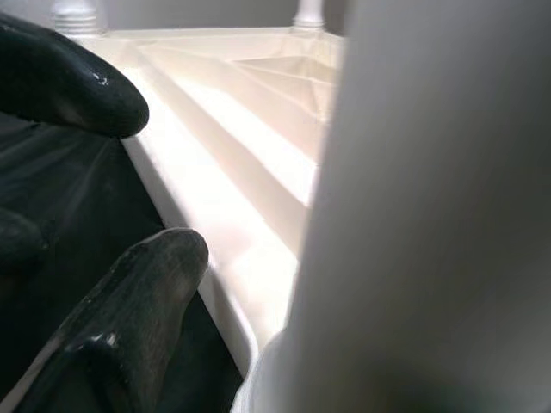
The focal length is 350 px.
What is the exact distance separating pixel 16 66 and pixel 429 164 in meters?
0.10

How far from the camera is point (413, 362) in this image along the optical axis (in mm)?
77

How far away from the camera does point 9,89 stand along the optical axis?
0.292 ft

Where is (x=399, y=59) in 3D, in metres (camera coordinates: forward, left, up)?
(0.077, -0.027, 0.031)

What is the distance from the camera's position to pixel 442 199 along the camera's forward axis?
0.208 ft

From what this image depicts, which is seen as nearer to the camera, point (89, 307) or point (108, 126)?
point (89, 307)

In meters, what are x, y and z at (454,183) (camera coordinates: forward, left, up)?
(0.062, -0.032, 0.003)

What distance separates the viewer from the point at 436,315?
0.07 m

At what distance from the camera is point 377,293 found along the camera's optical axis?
0.254ft

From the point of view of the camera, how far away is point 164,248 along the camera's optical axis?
0.08 m

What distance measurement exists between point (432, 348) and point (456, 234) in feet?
0.10

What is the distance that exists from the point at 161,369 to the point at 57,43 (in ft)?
0.25

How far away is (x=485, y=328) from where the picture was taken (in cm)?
6.3

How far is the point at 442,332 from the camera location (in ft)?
0.22

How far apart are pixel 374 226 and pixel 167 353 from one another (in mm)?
51

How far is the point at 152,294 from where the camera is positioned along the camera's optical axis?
0.07 meters

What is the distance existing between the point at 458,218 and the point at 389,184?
0.03 meters

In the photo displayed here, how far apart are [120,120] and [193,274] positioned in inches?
1.66

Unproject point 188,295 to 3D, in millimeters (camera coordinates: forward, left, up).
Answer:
(83, 22, -23)
